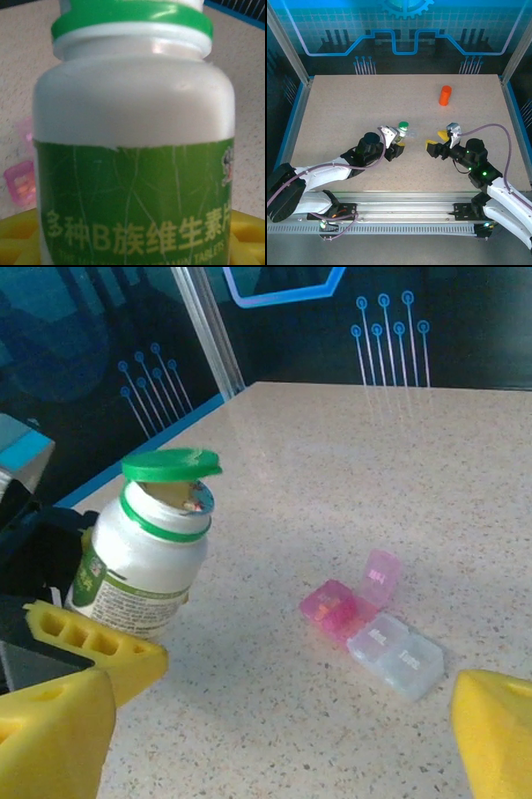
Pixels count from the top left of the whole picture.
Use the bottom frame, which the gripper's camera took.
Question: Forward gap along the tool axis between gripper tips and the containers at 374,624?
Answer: 7.7 inches

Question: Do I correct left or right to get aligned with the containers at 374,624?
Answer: right

